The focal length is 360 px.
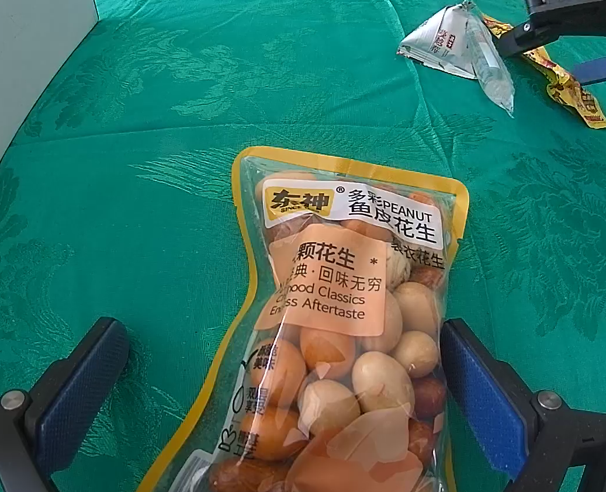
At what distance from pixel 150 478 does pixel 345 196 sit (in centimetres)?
10.9

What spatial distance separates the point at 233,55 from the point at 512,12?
0.364m

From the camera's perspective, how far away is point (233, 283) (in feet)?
0.406

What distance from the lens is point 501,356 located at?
0.113 meters

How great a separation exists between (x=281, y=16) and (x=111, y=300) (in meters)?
0.244

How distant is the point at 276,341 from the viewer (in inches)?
3.36

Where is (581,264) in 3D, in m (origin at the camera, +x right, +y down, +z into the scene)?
(0.134, 0.012, 0.134)

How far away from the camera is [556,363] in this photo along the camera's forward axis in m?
0.110

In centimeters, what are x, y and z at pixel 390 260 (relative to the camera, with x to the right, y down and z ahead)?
(2.5, 0.4, 10.0)

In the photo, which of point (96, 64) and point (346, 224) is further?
point (96, 64)

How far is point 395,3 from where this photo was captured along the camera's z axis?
0.911ft

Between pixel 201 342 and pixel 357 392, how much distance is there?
0.057 meters

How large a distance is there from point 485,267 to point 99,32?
327mm

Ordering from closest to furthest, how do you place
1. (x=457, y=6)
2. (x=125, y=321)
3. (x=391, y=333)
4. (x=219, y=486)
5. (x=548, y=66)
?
(x=219, y=486) < (x=391, y=333) < (x=125, y=321) < (x=457, y=6) < (x=548, y=66)

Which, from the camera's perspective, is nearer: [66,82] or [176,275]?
[176,275]

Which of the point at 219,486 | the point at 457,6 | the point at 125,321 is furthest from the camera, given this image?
the point at 457,6

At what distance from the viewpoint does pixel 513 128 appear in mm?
183

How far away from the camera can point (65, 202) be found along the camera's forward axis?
0.450ft

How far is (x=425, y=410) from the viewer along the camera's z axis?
79 millimetres

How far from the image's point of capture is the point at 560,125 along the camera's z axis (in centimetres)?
19.3

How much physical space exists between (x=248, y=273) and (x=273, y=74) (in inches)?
5.07

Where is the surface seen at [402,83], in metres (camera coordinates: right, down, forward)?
(0.062, -0.097, 0.197)

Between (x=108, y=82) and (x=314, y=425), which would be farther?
(x=108, y=82)
